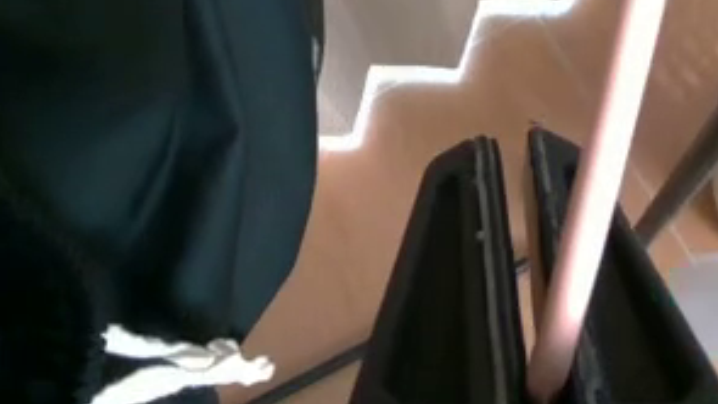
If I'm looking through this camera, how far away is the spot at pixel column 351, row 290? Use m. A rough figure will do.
The spot at pixel column 351, row 290 is at a depth of 1.18m.
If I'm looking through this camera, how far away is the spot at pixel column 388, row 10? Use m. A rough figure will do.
The spot at pixel column 388, row 10 is at a depth of 1.03m.
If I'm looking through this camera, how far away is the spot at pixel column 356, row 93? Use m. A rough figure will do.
The spot at pixel column 356, row 93 is at a depth of 1.20m.
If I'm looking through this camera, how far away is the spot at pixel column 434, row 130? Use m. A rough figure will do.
The spot at pixel column 434, row 130 is at a depth of 1.22m.
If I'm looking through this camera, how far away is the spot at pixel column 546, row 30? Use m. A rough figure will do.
The spot at pixel column 546, row 30 is at a depth of 1.24m.
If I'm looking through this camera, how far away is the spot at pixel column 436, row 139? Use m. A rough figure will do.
The spot at pixel column 436, row 139 is at a depth of 1.21m.
